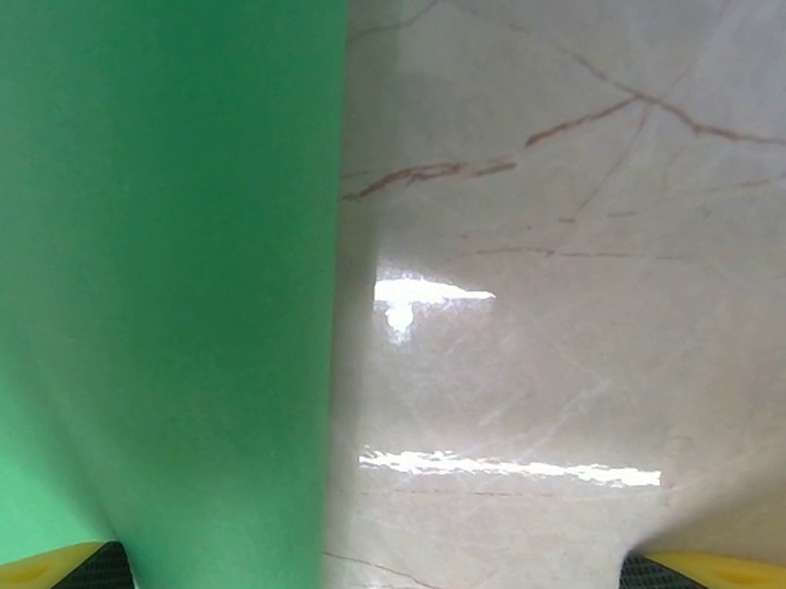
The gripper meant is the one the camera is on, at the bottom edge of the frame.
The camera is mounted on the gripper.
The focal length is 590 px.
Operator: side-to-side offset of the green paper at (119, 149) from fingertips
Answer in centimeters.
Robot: Left: 2.9 centimeters
